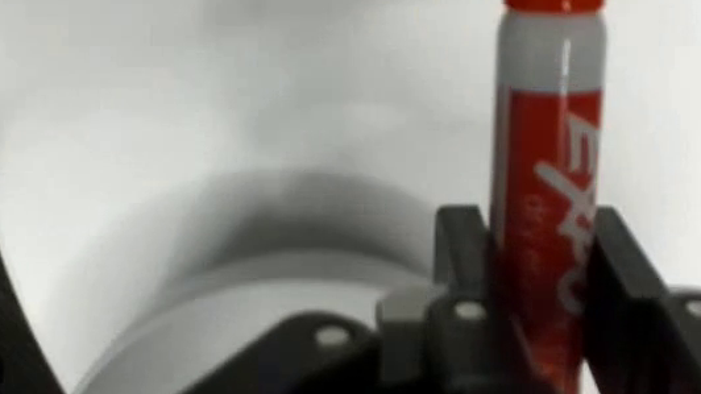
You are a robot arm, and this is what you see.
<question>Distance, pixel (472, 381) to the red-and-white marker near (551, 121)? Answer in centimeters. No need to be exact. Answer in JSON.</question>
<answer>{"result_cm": 5}</answer>
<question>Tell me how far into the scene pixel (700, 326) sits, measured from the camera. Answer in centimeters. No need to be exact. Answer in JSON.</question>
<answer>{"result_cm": 12}</answer>
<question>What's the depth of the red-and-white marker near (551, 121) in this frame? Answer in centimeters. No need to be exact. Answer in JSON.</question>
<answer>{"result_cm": 14}</answer>
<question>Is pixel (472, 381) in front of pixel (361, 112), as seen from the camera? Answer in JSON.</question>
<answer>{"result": true}</answer>
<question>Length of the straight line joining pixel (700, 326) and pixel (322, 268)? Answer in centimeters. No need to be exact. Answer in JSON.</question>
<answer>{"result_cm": 18}</answer>
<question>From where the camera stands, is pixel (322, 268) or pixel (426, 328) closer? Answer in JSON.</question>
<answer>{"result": "pixel (426, 328)"}</answer>
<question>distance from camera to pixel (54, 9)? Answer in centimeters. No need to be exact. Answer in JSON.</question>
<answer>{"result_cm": 31}</answer>
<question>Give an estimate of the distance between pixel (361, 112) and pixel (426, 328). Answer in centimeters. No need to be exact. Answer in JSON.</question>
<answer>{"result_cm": 21}</answer>
